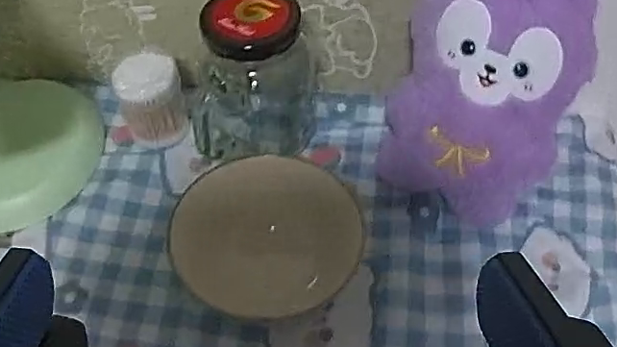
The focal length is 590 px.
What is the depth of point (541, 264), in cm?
39.9
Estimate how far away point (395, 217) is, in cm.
44.6
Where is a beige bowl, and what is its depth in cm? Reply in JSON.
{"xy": [265, 237], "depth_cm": 41.0}
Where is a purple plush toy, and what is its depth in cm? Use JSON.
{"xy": [505, 51], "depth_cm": 36.9}
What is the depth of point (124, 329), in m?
0.397
